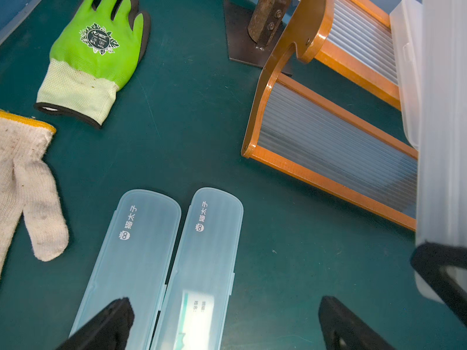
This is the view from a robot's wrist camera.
1. Tell me the horizontal and vertical moves to align the end effector with the green glove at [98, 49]. [inches]
left 6.8 and up 4.8
2. How far ahead of your fingertips is the pale blue case at [131, 266], counting only the way the gripper faces? [inches] Digits only.
3.5
3. Is the gripper's aim off the dark base plate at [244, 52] by no more than 2 in? (yes/no)
No.
4. What lateral offset separates the pale blue case at [131, 266] from the gripper's fingertips? [inches]
left 4.1
5. Going 20 in along the direction the fingers point: short of the dark base plate still? (yes/no)
No.
6. How far must the end effector move forward until its tips are level with the green glove? [inches] Digits only.
9.9
